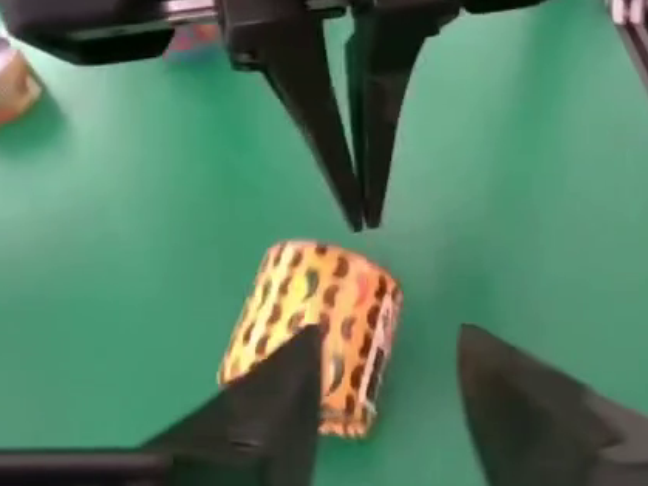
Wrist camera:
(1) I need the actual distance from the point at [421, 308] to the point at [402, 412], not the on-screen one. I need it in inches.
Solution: 2.0 inches
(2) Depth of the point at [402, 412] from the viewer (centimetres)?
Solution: 21.3 centimetres
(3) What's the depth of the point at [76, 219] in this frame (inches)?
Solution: 11.9 inches
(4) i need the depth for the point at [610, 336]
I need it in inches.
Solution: 8.6 inches
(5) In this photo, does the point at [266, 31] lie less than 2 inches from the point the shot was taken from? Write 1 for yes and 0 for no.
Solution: 0
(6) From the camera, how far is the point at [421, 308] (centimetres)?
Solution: 24.1 centimetres
